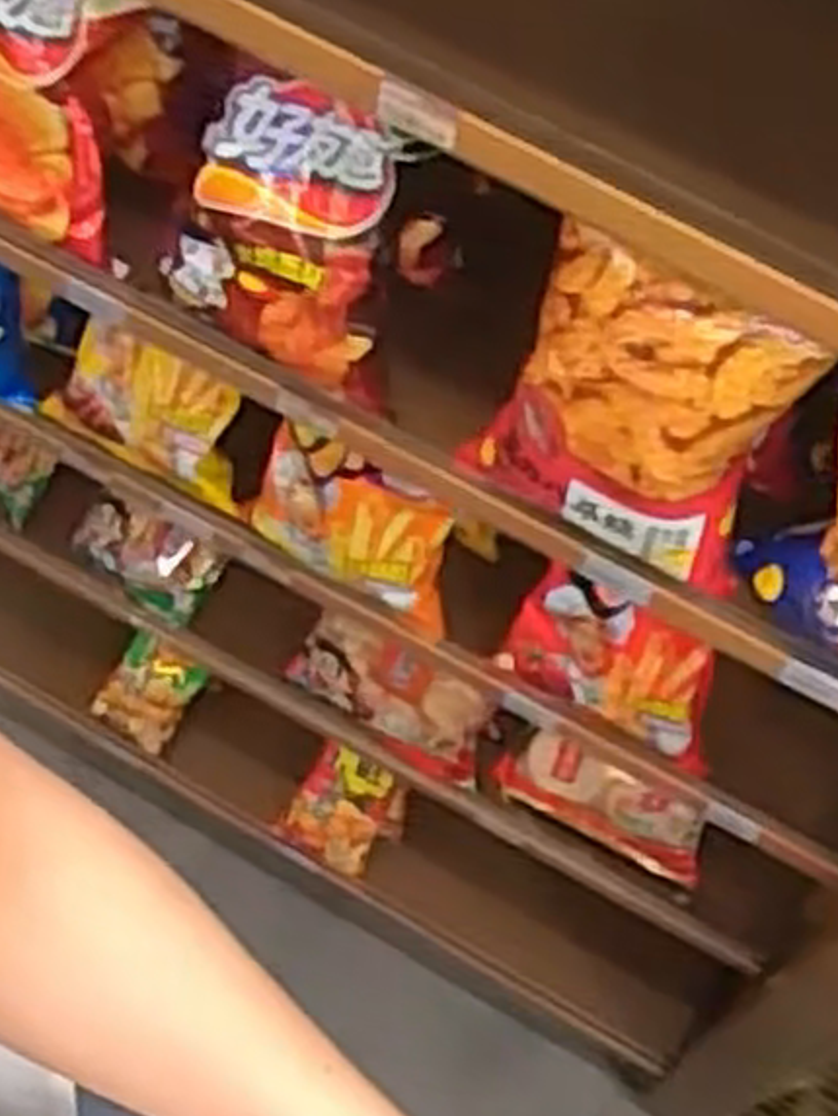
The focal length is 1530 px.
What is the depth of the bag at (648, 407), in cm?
77.6
